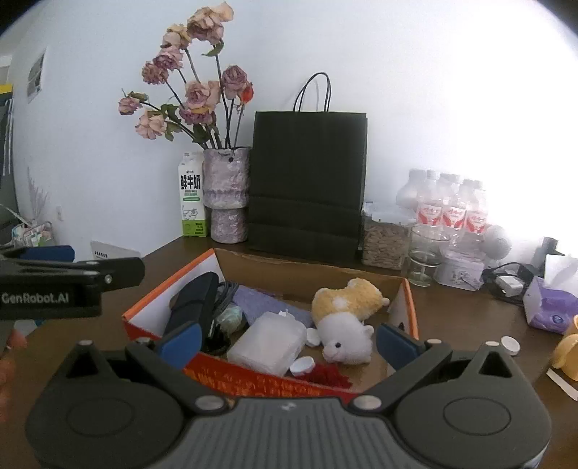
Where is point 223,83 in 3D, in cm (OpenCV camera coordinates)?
(-13.5, -36.1, 45.1)

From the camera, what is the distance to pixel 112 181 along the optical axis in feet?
2.95

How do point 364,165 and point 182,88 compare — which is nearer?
point 364,165

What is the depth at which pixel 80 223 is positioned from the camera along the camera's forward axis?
1.09 metres

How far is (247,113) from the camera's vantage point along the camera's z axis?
0.64 meters

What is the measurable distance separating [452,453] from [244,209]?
2.201 ft

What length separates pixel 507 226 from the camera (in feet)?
1.71

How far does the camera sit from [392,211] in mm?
549

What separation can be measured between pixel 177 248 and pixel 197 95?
38.1 cm

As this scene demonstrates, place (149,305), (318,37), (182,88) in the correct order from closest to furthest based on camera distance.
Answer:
1. (149,305)
2. (318,37)
3. (182,88)

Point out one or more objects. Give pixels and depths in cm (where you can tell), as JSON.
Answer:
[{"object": "purple cloth", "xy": [253, 299], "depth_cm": 40.8}, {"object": "yellow-and-white plush toy", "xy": [343, 314], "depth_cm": 33.7}, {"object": "orange-rimmed cardboard box", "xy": [163, 290], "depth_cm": 34.1}, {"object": "white tissue pack", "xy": [269, 340], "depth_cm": 30.1}, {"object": "purple tissue box", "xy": [548, 307]}, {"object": "black case", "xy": [195, 299], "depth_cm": 32.6}]

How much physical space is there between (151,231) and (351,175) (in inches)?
30.12

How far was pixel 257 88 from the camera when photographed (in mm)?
598

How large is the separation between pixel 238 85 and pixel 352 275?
42.6cm

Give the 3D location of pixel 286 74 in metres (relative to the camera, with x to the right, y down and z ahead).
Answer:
(-0.007, -0.471, 0.562)

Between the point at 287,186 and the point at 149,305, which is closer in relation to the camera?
the point at 149,305

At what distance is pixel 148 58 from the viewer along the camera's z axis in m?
0.64

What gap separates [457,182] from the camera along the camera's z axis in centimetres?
51.4
